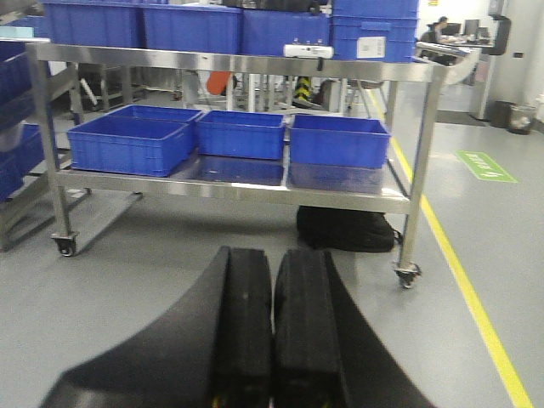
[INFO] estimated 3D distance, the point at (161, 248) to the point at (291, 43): 110.4 cm.
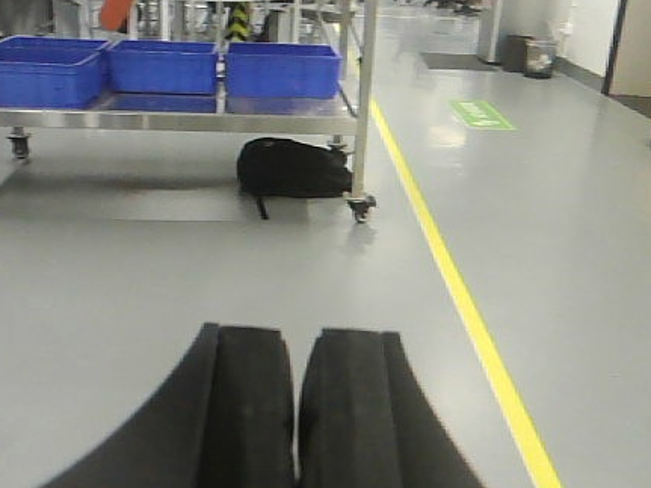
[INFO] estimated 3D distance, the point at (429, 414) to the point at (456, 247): 251.2 cm.
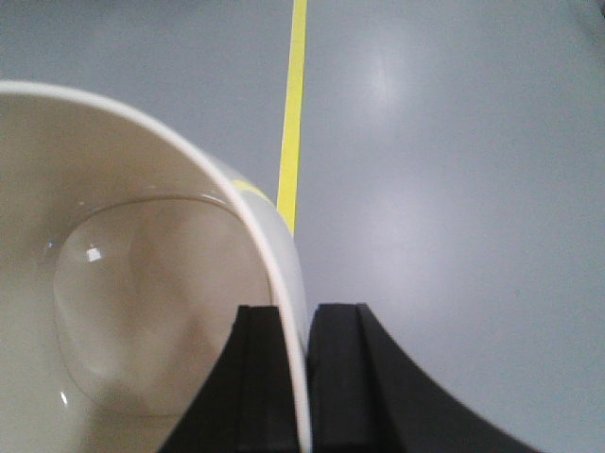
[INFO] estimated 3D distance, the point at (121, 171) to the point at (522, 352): 121.4 cm.
